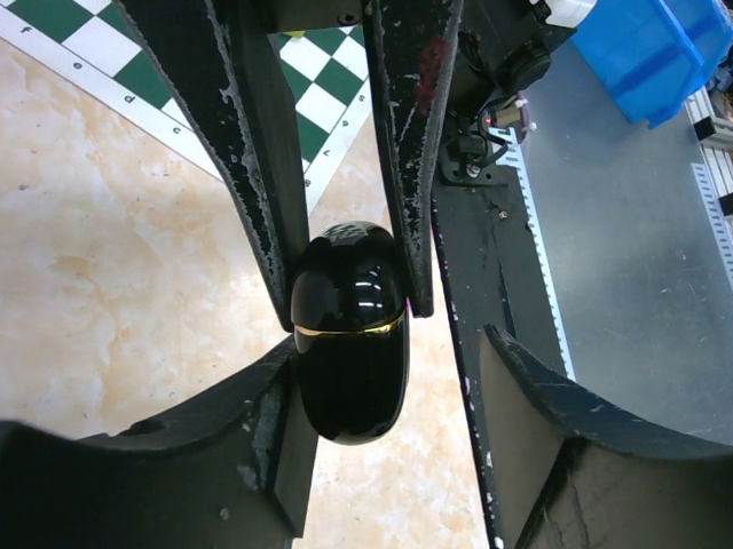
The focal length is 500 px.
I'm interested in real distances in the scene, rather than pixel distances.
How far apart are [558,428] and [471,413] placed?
358mm

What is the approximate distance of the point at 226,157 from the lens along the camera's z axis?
0.091 m

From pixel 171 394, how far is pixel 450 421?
8.36 inches

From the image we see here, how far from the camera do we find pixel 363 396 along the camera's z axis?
0.322ft

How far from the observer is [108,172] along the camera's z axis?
1.134 ft

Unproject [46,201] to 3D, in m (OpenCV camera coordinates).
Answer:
(-0.201, -0.046, 0.324)

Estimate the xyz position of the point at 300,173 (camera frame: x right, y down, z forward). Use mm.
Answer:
(-16, -24, 120)

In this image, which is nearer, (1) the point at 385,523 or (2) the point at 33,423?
(2) the point at 33,423

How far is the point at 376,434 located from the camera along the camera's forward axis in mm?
102

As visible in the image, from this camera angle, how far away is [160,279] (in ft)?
1.113

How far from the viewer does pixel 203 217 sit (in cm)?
36.3

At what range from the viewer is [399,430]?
380mm

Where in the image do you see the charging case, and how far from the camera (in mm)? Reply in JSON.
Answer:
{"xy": [349, 365], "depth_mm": 96}

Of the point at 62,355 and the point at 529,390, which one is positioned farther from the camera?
the point at 62,355

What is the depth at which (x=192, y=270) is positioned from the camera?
0.350 m

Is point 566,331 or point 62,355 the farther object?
point 566,331

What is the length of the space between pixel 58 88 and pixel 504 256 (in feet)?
1.246

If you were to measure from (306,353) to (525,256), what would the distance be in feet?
1.378
